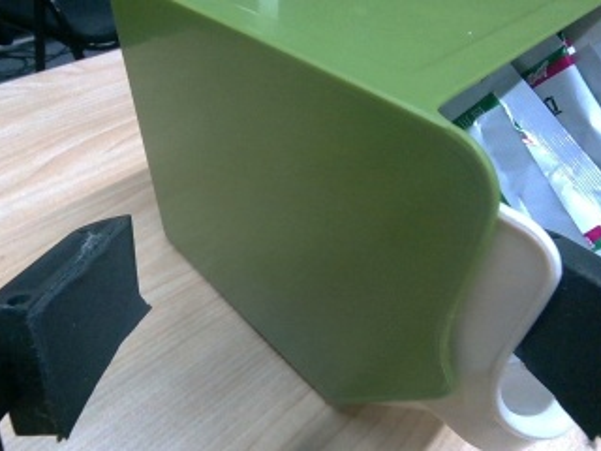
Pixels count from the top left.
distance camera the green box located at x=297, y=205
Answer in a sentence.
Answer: Looking through the camera, the green box located at x=297, y=205 is about 11.1 centimeters away.
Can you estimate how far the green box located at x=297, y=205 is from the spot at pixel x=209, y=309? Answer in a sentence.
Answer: The segment joining the spot at pixel x=209, y=309 and the green box located at x=297, y=205 has a length of 9.8 centimeters.
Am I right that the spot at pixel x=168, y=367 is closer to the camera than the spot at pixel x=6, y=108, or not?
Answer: Yep.
